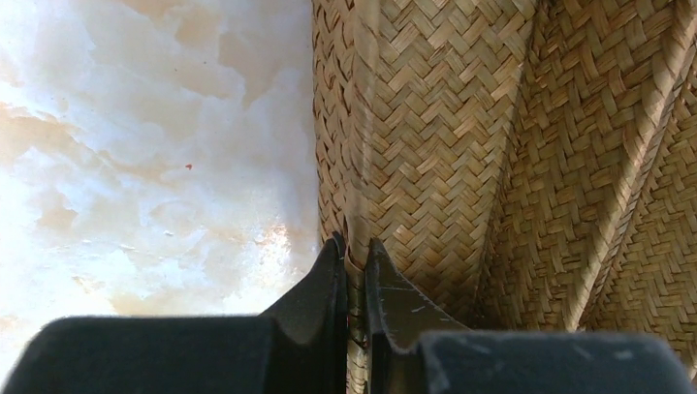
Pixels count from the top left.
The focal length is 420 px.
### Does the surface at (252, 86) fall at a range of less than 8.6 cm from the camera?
No

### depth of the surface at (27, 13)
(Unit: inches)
4.4 in, roughly.

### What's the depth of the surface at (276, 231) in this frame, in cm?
The surface at (276, 231) sits about 17.1 cm away.

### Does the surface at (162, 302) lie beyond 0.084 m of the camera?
Yes

